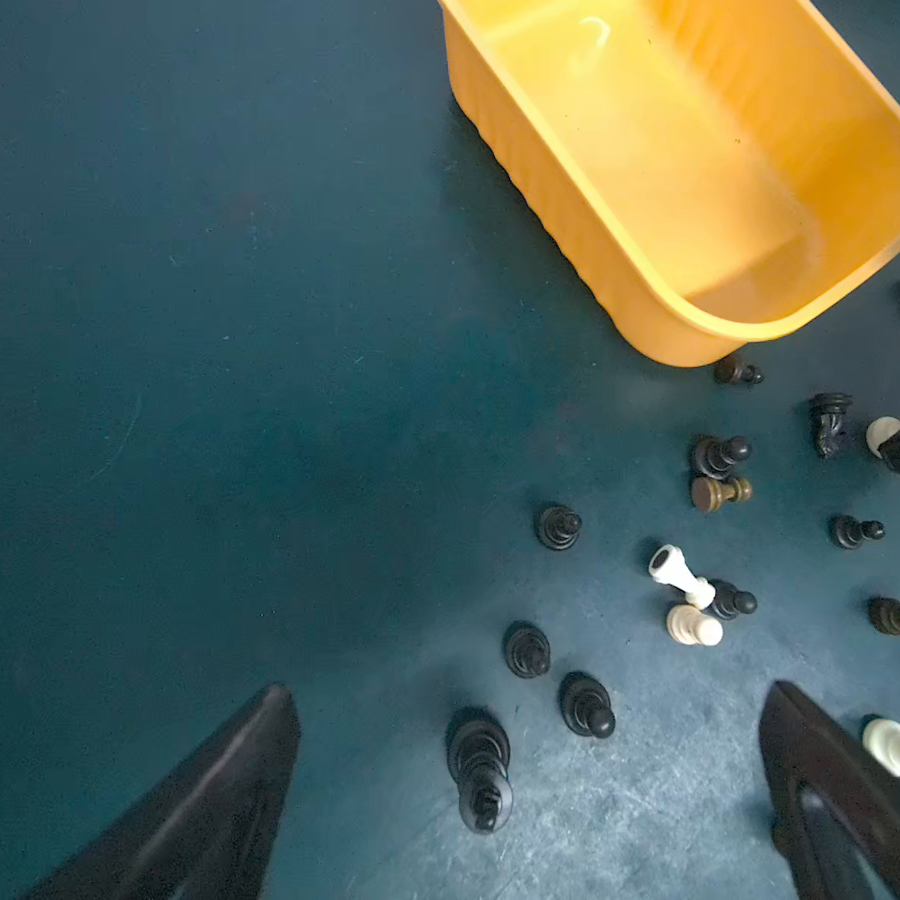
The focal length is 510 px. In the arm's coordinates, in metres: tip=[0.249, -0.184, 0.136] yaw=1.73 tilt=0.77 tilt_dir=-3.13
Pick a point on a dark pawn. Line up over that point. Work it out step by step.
Dark pawn: pixel (584, 698)
Where the gripper would land: (484, 654)
Offset right in the picture ≈ 0.040 m
Offset up in the picture ≈ -0.016 m
Picture right, in the arm's axes = (cos(yaw), sin(yaw)) = (cos(1.73), sin(1.73)) = (-0.159, 0.987)
Picture up, in the arm's axes = (-sin(yaw), cos(yaw)) = (-0.987, -0.159)
Move = offset right · picture right + offset up · picture up = 0.040 · (-0.159, 0.987) + (-0.016) · (-0.987, -0.159) = (0.009, 0.042) m
New position = tip + move = (0.249, -0.184) + (0.009, 0.042) = (0.258, -0.142) m
Length of the move = √(0.009² + 0.042²) = 0.043 m
Already lined up (within 0.02 m)? 0.043 ≥ 0.02, so no
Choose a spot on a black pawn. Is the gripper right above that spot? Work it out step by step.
Black pawn: pixel (559, 523)
Where the gripper would land: (484, 654)
Offset right in the picture ≈ 0.028 m
Offset up in the picture ≈ 0.049 m
Picture right, in the arm's axes = (cos(yaw), sin(yaw)) = (cos(1.73), sin(1.73)) = (-0.159, 0.987)
Picture up, in the arm's axes = (-sin(yaw), cos(yaw)) = (-0.987, -0.159)
Move = offset right · picture right + offset up · picture up = 0.028 · (-0.159, 0.987) + 0.049 · (-0.987, -0.159) = (-0.053, 0.020) m
New position = tip + move = (0.249, -0.184) + (-0.053, 0.020) = (0.196, -0.164) m
Length of the move = √((-0.053)² + 0.020²) = 0.057 m
Lined up (within 0.02 m)? 0.057 ≥ 0.02, so no
